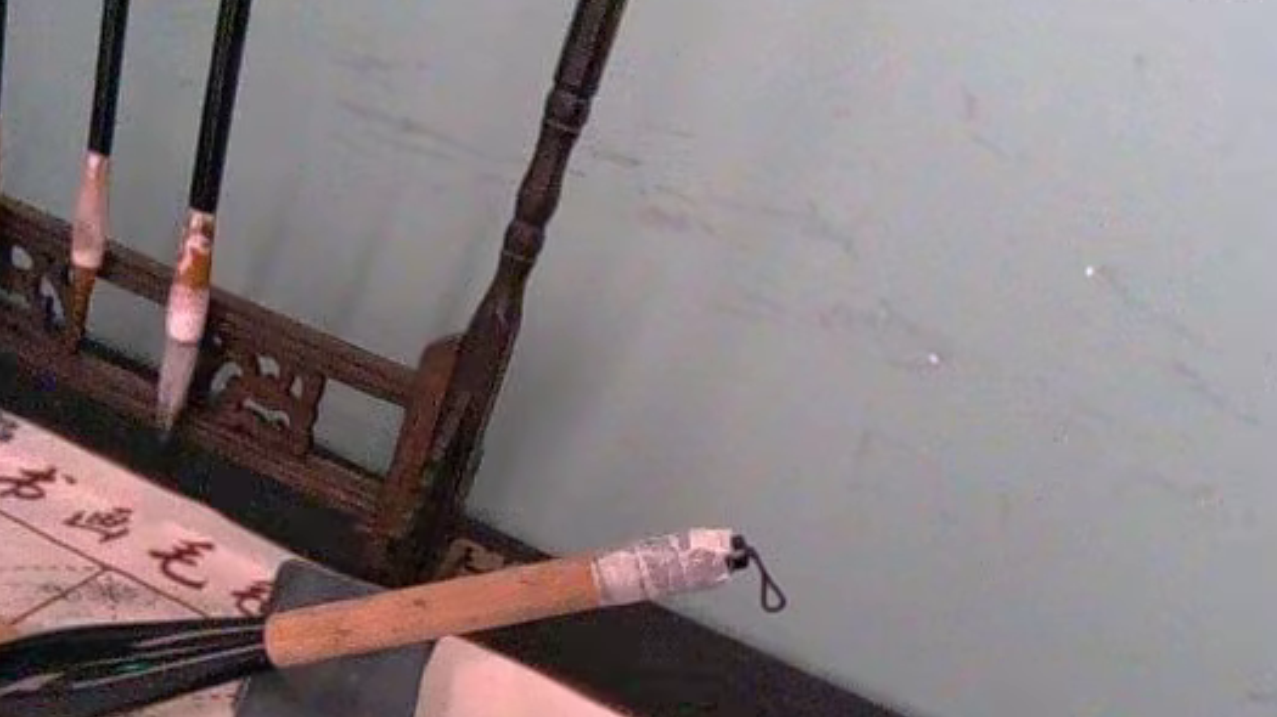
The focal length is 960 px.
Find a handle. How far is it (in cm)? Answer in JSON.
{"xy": [694, 560], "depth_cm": 22.3}
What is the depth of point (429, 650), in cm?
27.6
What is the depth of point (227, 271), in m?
0.466
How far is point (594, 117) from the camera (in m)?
0.389
